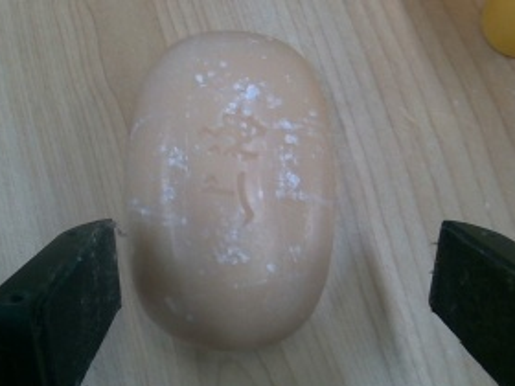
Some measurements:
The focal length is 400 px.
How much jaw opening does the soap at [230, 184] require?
Roughly 5.3cm.
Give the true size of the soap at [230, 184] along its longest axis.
Roughly 7.9cm.
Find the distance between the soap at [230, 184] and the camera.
Roughly 10.0cm.
